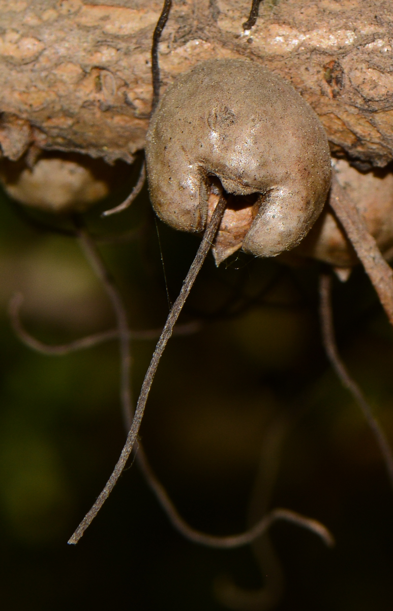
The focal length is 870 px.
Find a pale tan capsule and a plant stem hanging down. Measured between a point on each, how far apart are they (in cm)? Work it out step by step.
Pale tan capsule: at (239, 156), depth: about 4.6 cm
Plant stem hanging down: at (154, 366), depth: about 4.6 cm
Difference in the image plane: about 1.2 cm
Depth difference = 4.6 - 4.6 = 0.0 cm
Total distance = sqrt(difference in the image plane^2 + depth difference^2) = sqrt(1.2^2 + 0.0^2) = 1.2 cm
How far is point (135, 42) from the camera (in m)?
0.053
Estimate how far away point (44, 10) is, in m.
0.054
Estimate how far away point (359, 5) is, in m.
0.050
